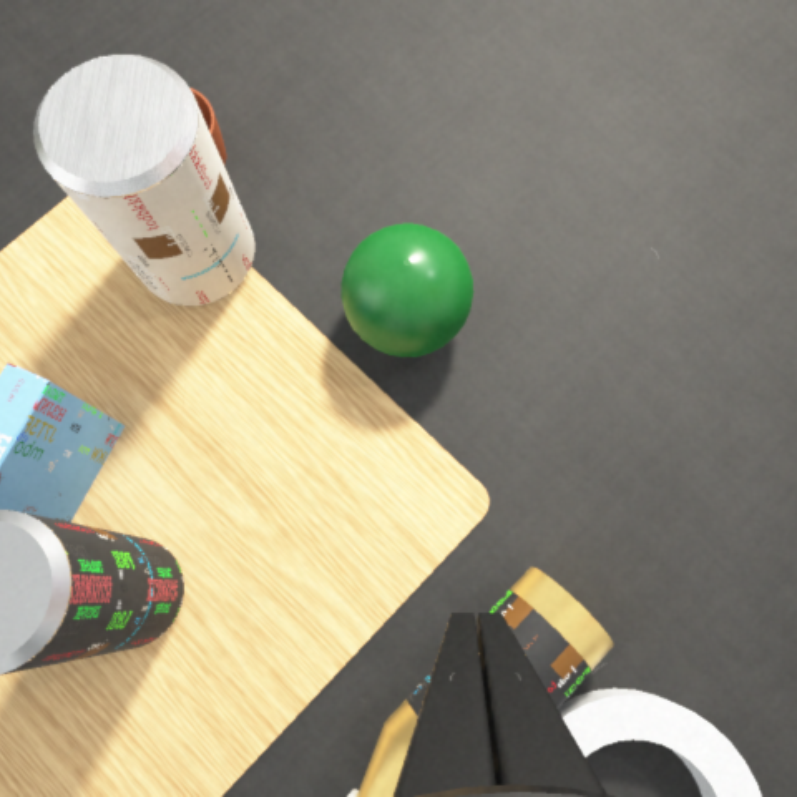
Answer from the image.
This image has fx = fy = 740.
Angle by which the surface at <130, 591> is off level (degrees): 90
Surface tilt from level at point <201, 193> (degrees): 90
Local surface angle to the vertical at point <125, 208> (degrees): 0
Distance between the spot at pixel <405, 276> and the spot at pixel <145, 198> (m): 0.115
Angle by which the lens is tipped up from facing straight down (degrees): 15
